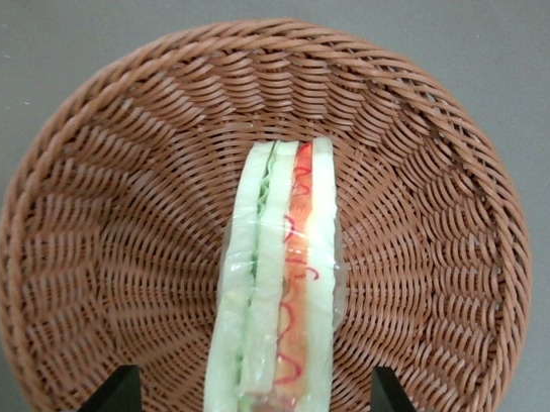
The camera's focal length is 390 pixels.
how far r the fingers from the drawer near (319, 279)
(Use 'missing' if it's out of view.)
missing
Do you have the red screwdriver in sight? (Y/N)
N.
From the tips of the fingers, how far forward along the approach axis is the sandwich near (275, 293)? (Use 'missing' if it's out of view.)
5 mm.
